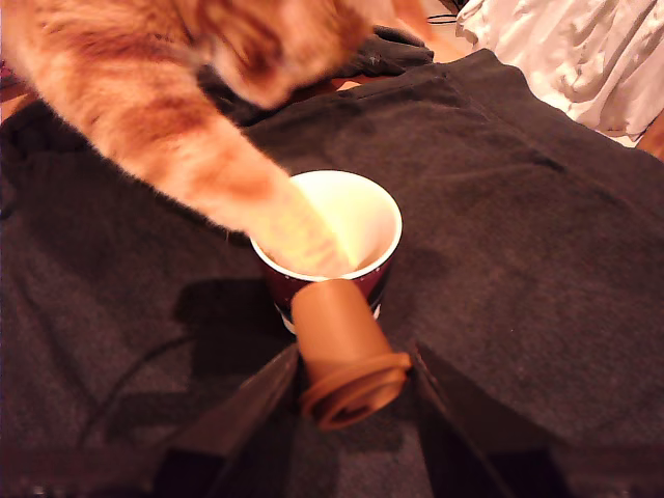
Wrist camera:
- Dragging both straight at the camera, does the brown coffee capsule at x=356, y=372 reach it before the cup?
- yes
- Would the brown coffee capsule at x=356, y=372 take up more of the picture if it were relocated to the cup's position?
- no
